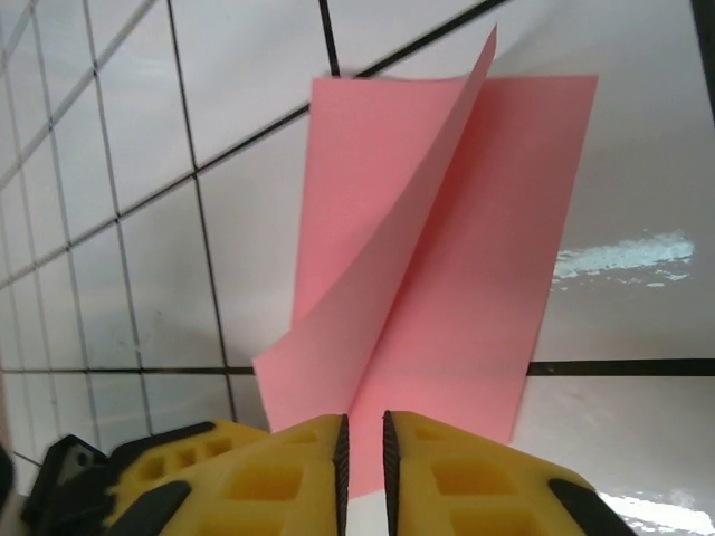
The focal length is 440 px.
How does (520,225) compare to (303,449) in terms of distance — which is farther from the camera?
(520,225)

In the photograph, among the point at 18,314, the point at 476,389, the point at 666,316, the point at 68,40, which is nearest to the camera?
the point at 666,316

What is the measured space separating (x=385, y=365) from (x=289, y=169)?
0.09 meters

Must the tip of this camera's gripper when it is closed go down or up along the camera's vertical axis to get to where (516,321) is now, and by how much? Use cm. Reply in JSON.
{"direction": "up", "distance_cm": 2.1}

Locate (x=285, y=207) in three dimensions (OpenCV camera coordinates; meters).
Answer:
(-0.029, -0.027, 0.179)

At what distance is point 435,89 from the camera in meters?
0.13

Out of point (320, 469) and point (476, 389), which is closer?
point (320, 469)

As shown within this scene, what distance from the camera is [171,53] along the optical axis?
0.23m

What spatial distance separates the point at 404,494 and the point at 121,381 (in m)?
0.30

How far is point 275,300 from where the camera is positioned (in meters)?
0.19

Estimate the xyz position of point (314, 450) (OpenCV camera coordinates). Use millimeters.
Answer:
(-7, 29, 73)

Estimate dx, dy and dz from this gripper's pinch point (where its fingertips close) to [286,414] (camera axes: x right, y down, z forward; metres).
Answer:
(-0.031, 0.023, 0.085)

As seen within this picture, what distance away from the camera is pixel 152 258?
10.18 inches

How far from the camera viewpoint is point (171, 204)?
239mm

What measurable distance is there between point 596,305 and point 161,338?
0.765 feet

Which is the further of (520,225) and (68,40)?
(68,40)

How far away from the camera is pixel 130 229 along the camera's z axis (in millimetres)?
275

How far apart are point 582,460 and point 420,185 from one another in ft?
0.29

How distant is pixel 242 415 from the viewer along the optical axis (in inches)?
8.33

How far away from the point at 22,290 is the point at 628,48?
0.54 meters

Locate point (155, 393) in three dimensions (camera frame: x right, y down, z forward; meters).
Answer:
(-0.125, 0.075, 0.272)

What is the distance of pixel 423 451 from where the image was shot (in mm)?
72

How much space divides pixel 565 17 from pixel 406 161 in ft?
0.18

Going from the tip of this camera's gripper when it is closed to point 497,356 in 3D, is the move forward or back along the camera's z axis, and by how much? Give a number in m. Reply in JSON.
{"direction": "forward", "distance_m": 0.033}

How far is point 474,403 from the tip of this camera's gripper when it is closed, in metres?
0.05

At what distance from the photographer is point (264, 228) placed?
18.9 cm

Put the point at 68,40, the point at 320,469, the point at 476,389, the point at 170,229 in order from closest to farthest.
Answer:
the point at 320,469 < the point at 476,389 < the point at 170,229 < the point at 68,40
